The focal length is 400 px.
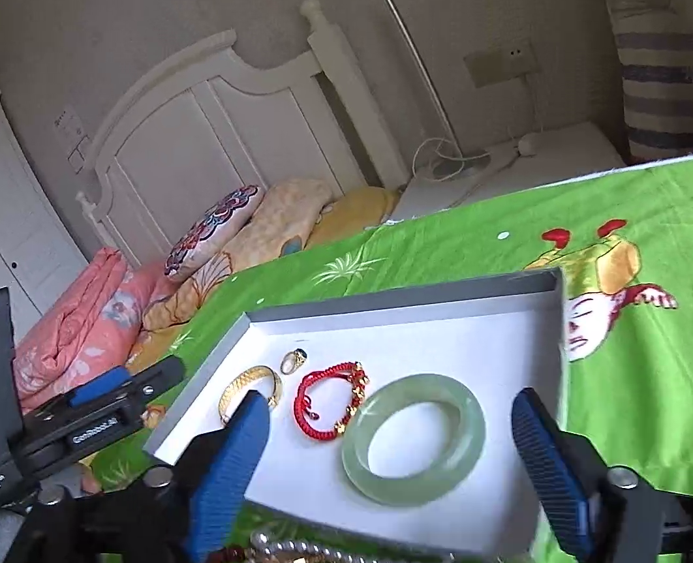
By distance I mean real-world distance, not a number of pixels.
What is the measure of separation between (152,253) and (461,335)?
1747 millimetres

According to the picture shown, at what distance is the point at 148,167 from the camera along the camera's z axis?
4.583 feet

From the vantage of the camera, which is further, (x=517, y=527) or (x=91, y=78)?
(x=91, y=78)

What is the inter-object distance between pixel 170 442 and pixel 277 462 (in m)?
0.114

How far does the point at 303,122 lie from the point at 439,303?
3.138ft

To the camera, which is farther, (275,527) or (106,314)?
(106,314)

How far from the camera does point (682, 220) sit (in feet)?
0.738

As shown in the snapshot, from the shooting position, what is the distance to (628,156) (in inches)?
26.33

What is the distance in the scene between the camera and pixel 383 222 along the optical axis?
920mm

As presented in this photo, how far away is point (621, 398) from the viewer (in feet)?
0.525

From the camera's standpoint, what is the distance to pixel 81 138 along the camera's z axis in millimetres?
1502

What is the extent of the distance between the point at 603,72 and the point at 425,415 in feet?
3.198

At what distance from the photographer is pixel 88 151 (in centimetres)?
148.2

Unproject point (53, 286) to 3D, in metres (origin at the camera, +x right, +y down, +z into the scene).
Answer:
(-1.702, 0.008, 1.874)

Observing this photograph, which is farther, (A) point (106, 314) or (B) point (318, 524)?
(A) point (106, 314)

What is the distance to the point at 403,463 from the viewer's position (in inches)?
7.76

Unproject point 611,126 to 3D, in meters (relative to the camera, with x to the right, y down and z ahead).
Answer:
(0.661, -0.408, 0.806)
